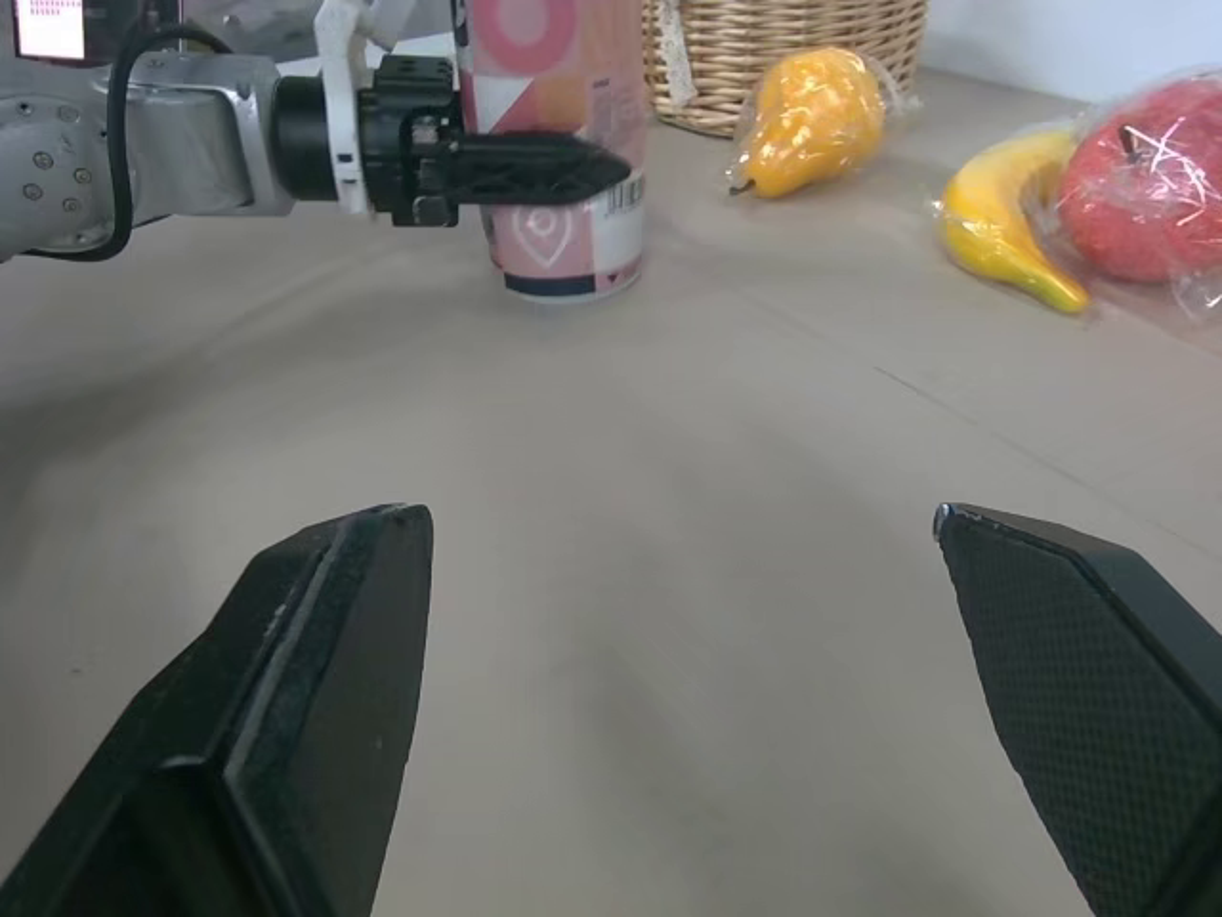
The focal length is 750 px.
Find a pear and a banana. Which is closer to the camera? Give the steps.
Pear: at (812, 115), depth ≈ 37.2 cm
Banana: at (1003, 218), depth ≈ 32.9 cm
Comparison: 32.9 < 37.2
Closer to the camera: banana
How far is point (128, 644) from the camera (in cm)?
19.6
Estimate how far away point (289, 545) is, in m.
0.076
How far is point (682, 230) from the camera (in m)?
0.376
